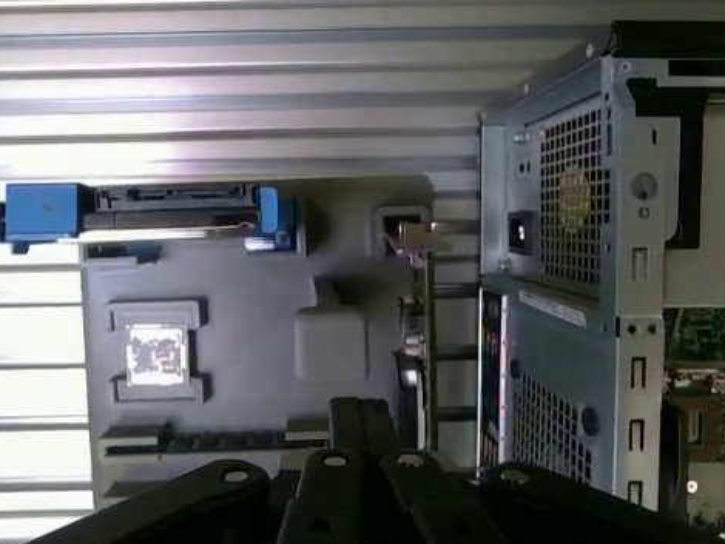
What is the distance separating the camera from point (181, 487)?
106 millimetres

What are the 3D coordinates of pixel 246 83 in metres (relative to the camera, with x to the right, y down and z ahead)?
(-0.071, -0.115, 0.365)

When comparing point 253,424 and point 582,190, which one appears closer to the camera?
point 582,190

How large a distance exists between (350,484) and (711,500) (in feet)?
1.241

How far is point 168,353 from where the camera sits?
0.355 m

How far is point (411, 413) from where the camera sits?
31.0cm

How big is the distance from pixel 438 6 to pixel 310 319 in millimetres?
235

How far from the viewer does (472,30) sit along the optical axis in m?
0.374

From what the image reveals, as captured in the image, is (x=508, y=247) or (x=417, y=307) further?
(x=508, y=247)

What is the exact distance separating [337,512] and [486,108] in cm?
30.5

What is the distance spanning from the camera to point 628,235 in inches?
8.49

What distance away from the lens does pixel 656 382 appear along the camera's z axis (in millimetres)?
221

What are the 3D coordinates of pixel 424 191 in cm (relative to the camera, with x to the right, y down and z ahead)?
(3.8, -4.9, 37.8)

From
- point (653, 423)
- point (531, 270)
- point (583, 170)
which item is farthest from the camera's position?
point (531, 270)

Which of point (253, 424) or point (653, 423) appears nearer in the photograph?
point (653, 423)

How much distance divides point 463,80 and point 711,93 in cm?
17.6

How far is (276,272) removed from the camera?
1.204 feet

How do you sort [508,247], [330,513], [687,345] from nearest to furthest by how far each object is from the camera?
[330,513] → [508,247] → [687,345]

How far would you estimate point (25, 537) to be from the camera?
0.375 m

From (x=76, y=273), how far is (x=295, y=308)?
0.138 meters

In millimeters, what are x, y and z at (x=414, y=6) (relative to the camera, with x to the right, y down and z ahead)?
(31, -162, 370)

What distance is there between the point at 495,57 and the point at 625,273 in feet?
0.681

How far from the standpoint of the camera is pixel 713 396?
0.391 metres
